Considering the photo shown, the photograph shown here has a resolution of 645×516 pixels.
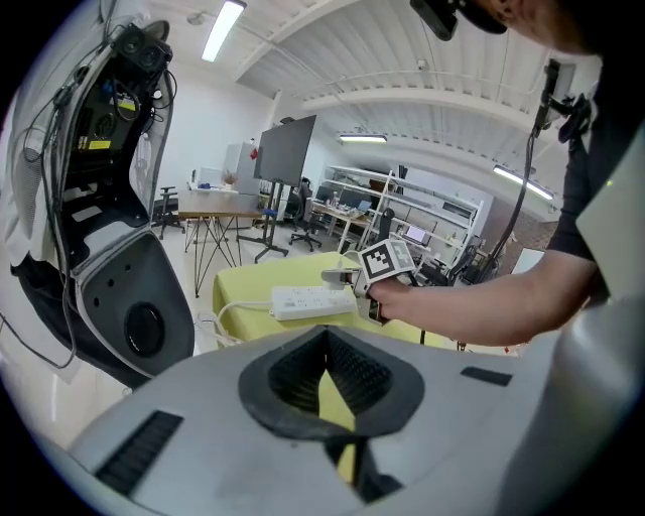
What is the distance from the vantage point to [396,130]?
262.1cm

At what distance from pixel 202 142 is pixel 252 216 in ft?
7.702

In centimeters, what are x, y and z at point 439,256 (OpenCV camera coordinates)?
(228.1, 4.3, 256.7)

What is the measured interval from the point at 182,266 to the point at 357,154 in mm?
4607

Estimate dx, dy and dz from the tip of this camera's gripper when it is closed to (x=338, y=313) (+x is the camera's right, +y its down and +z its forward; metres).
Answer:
(0.030, 0.103, 0.272)

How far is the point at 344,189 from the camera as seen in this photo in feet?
11.041

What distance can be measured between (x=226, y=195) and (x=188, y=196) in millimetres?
485

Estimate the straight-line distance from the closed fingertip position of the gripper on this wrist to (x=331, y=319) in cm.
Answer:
26.9

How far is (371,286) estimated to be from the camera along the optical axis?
0.274m

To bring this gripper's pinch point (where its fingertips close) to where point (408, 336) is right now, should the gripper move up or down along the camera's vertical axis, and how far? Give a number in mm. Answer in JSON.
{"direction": "down", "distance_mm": 179}

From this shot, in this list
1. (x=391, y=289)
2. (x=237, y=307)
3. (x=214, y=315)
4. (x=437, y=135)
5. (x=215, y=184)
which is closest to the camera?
(x=391, y=289)

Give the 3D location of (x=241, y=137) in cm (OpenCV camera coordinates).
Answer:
(-155.7, -221.4, 225.0)

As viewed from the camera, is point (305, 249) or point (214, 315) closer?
point (214, 315)

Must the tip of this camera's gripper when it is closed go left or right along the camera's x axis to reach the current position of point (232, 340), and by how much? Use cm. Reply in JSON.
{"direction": "left", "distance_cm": 24.7}

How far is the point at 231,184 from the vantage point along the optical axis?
71.07 inches

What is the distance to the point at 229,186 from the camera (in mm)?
1780

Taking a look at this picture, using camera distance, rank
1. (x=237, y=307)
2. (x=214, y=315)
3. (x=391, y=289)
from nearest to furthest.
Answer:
(x=391, y=289) < (x=237, y=307) < (x=214, y=315)

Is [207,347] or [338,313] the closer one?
[338,313]

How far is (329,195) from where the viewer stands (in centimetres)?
373.6

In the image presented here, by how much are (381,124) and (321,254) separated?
3.638 m

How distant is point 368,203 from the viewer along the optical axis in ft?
9.470

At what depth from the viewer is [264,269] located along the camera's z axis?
1.544 feet

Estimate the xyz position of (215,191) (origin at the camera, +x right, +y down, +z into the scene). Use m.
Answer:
(-1.314, -0.757, 1.539)

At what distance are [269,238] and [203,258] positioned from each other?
91.7cm

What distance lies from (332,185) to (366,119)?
2091mm

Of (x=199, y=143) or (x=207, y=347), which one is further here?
(x=199, y=143)

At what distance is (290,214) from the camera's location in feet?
12.114
